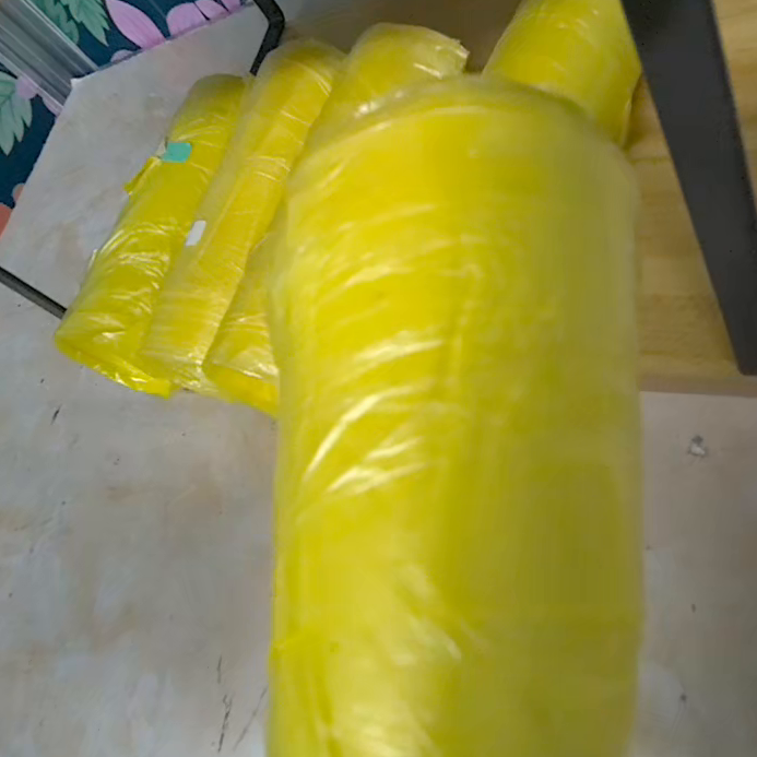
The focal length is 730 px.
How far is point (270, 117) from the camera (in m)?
0.280
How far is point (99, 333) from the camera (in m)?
0.289
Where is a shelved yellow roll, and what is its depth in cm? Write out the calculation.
Pixel: (293, 85)
Endpoints: (175, 384), (299, 41)
Span in pixels = √((299 - 175)² + (384 - 41)²) = 365 px
Actual span ≈ 13.6 cm
Depth = focal length × actual span / span in pixels = 730 × 13.6 / 365 = 27.2 cm
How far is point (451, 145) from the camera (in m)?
0.080
